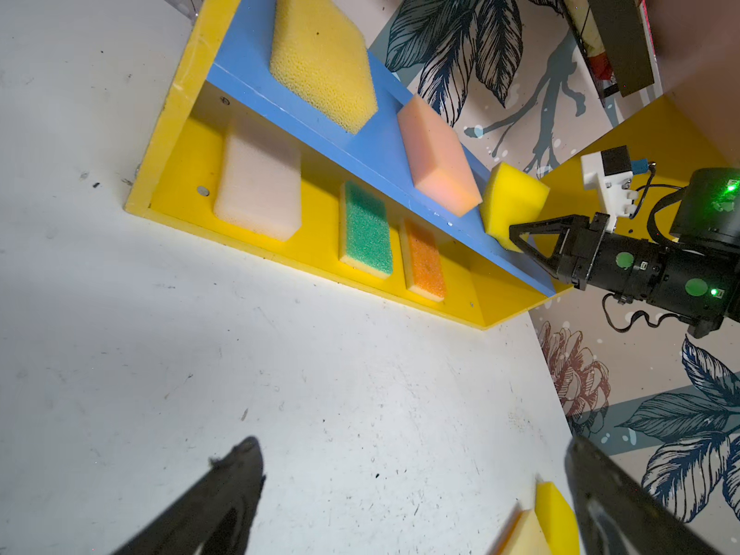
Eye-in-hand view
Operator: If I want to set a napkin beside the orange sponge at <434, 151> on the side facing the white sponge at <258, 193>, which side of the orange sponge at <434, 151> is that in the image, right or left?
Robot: left
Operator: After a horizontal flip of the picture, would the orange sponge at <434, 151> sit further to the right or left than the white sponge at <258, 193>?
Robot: left
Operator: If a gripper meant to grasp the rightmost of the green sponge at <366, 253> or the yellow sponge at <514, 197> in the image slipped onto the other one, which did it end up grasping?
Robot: the green sponge
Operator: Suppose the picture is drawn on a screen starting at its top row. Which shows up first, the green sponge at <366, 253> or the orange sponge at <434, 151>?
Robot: the orange sponge
